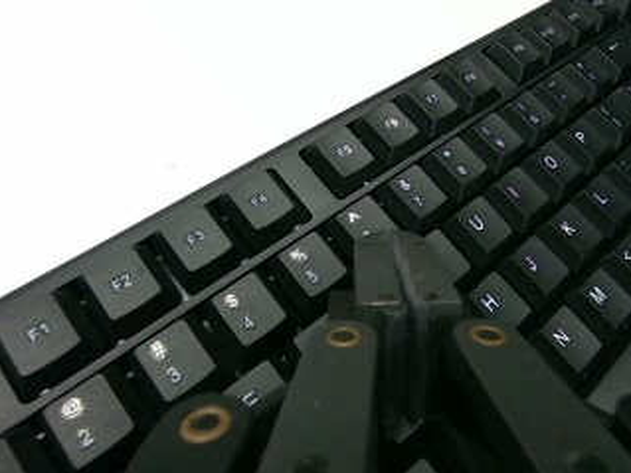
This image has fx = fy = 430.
1. Which object lies further away from the lens, the black keyboard or the key at column 266, row 212?
the black keyboard
2. Tell me if the key at column 266, row 212 is wider than 0.03 m. Write 1 for yes and 0 for no.
0
